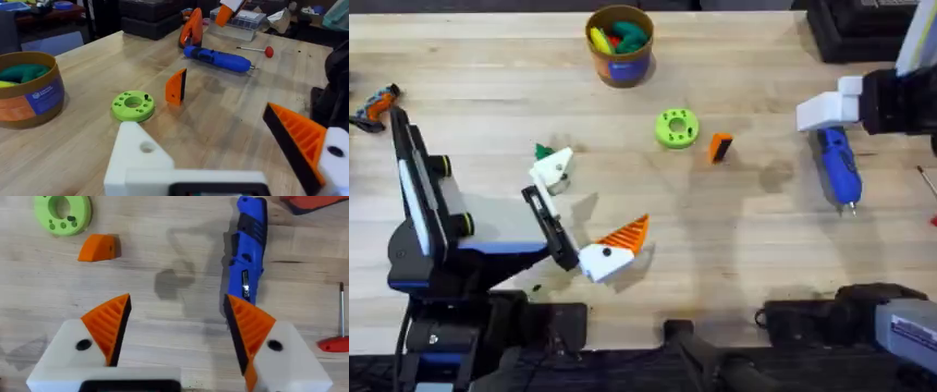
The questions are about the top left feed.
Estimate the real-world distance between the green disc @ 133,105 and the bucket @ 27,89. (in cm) Just about 19.2 cm.
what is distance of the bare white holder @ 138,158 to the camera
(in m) 0.125 m from the camera.
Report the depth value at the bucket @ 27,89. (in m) 0.326 m or so.
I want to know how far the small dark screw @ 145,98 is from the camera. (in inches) 16.7 in or so.
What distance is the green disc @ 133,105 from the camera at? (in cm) Estimated at 44.0 cm.
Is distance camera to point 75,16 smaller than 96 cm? no
